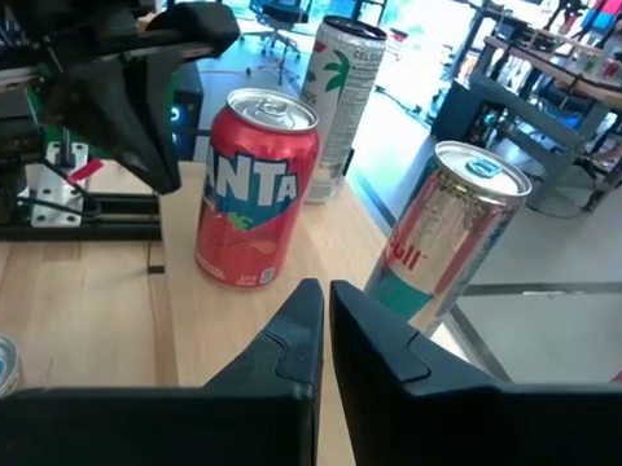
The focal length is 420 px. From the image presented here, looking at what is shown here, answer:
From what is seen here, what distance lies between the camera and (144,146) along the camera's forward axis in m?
0.231

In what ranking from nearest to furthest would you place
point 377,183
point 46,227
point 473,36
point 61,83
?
1. point 61,83
2. point 46,227
3. point 377,183
4. point 473,36

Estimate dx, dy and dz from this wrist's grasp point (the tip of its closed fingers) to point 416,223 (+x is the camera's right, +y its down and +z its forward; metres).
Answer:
(0.049, -0.023, 0.115)

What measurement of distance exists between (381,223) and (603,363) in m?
1.177

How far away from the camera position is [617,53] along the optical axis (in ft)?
9.298

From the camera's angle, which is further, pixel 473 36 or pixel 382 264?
pixel 473 36

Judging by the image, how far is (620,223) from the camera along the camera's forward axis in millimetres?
3173

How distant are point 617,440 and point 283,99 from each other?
0.808ft

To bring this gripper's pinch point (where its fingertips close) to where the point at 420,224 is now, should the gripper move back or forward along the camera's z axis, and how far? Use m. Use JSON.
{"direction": "forward", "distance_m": 0.113}

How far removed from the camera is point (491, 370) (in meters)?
1.670

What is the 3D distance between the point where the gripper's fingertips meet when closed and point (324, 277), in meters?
0.215

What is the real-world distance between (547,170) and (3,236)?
130.36 inches

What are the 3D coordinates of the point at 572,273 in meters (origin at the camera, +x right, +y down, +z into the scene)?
(1.476, 0.231, 2.427)

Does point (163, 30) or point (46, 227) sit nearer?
point (163, 30)

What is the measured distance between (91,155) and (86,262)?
205 millimetres

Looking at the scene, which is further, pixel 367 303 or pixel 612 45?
pixel 612 45

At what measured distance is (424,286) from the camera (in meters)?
0.235

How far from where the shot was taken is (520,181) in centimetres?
21.8

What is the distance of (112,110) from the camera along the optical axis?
0.217 m

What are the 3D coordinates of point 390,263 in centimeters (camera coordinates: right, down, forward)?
(4.5, 1.7, 24.3)

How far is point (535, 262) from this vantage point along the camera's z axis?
7.927 ft

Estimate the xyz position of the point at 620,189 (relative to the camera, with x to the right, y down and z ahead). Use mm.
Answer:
(2677, -376, 3717)

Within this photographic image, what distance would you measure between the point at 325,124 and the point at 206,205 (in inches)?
5.60

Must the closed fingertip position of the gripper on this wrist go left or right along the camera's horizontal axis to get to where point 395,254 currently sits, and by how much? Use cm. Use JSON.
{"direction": "right", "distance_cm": 4.1}

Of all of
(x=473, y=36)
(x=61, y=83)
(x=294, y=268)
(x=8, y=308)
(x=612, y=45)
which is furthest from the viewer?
(x=473, y=36)

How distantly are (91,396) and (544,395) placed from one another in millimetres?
37

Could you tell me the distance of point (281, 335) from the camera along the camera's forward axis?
2.91 inches
